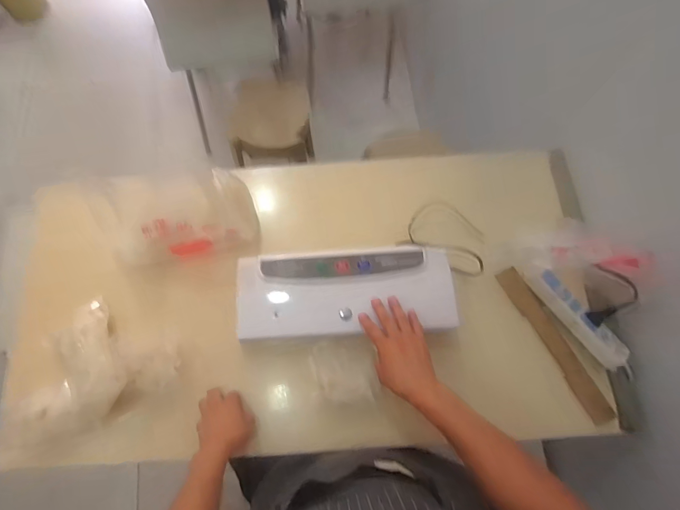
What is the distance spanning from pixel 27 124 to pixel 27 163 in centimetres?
19.3

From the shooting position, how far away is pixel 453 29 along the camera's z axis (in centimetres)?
152.8

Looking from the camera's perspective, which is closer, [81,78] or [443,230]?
[443,230]

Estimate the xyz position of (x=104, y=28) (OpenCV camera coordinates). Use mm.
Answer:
(-1185, -1137, 1845)

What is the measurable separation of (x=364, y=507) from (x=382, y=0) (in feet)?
6.17

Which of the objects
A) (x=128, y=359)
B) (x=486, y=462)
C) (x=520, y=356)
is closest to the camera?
(x=486, y=462)

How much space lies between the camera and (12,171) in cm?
184.2

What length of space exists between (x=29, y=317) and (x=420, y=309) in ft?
2.30

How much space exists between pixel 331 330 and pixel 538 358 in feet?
1.20

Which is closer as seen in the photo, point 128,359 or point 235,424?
point 235,424

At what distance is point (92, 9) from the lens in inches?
71.13

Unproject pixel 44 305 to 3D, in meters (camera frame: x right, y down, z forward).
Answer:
(-0.544, 0.094, 0.666)

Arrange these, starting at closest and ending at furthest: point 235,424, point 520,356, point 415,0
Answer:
point 235,424 → point 520,356 → point 415,0

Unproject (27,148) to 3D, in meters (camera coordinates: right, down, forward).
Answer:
(-1.610, -0.548, 1.857)

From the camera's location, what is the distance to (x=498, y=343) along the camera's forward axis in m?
0.72

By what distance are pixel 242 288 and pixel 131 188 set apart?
265 millimetres

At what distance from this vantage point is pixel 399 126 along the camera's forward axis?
5.967 feet

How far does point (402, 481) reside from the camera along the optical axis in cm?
45.9

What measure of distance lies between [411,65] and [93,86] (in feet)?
5.30

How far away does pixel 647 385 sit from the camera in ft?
2.23

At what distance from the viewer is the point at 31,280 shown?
26.34 inches

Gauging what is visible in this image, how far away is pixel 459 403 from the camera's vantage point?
0.55 meters
